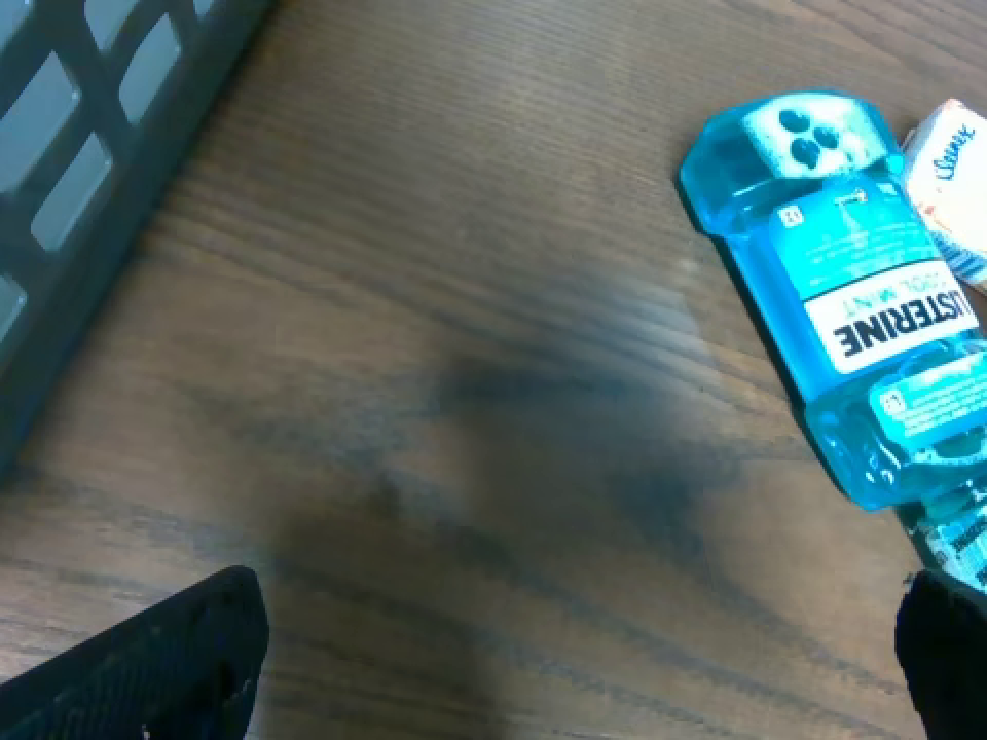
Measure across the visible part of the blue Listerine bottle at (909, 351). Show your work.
Real span ≈ 5.6 cm
Endpoints: (805, 408), (973, 317)
Span in the image = √((973 - 805)² + (408 - 317)²) = 191 px
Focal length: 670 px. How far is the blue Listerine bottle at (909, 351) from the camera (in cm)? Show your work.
Depth = focal length × real span / span in the image = 670 × 5.6 / 191 = 19.6 cm
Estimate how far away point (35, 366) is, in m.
0.163
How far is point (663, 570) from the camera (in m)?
0.193
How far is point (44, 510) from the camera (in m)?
0.165
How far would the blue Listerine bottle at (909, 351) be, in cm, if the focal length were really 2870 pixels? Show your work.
Depth = focal length × real span / span in the image = 2870 × 5.6 / 191 = 84.1 cm
